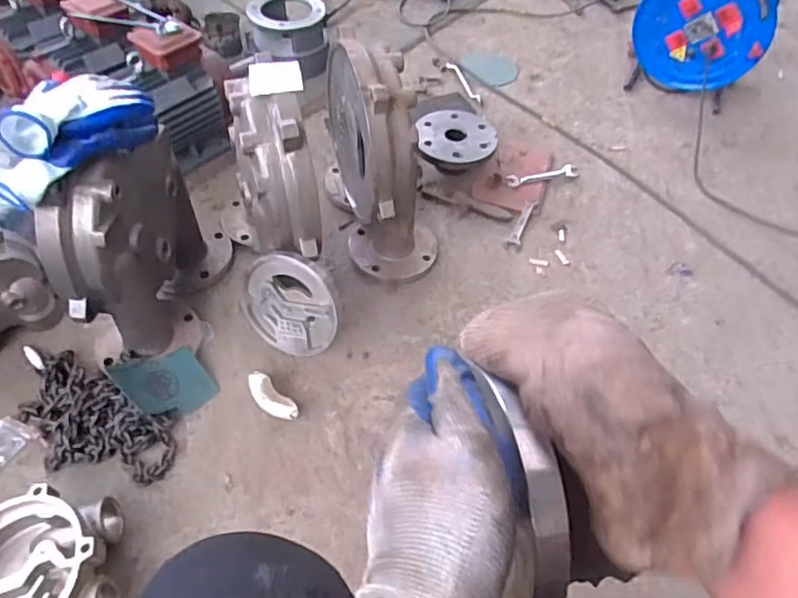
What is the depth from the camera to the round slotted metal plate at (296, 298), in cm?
99.9
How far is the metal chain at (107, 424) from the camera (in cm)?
94.1
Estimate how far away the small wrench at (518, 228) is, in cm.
126.1
